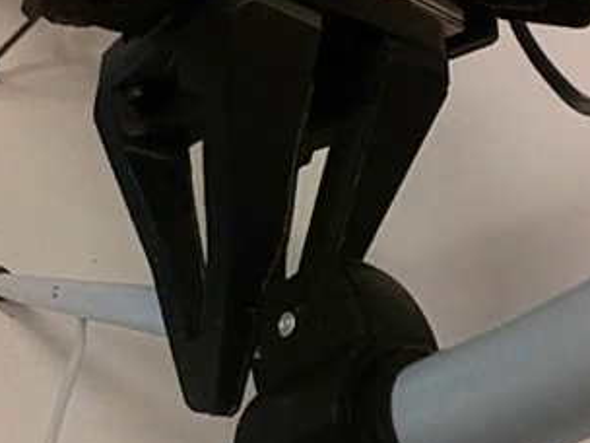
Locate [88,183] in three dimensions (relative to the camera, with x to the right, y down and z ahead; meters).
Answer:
(-0.144, -0.027, 0.451)

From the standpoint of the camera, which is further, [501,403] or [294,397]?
[294,397]

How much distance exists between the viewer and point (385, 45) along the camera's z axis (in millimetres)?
129

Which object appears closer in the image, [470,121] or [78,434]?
[78,434]

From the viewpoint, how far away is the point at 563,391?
0.071 m

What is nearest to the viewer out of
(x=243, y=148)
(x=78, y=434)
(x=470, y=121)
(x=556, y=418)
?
(x=556, y=418)

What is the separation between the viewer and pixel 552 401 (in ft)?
0.236

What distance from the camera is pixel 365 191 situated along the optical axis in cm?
13.1

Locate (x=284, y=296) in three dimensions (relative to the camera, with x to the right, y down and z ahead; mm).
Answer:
(-2, 13, 119)

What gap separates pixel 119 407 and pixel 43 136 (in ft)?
0.625

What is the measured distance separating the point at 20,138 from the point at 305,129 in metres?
0.362

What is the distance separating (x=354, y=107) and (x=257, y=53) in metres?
0.027

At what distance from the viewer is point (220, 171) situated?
0.119 m

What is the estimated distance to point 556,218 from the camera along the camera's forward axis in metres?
0.469

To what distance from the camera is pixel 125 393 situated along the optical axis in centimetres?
39.6

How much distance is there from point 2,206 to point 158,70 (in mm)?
304

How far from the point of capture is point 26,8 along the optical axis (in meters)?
0.141

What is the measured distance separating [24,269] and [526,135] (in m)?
0.394

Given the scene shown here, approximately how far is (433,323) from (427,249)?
6.9 cm

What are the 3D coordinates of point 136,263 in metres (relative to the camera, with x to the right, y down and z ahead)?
(-0.108, 0.027, 0.448)

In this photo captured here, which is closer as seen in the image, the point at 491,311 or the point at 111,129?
the point at 111,129

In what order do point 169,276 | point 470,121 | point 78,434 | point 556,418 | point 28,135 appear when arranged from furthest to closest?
1. point 470,121
2. point 28,135
3. point 78,434
4. point 169,276
5. point 556,418

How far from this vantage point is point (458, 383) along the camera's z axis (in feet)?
0.268
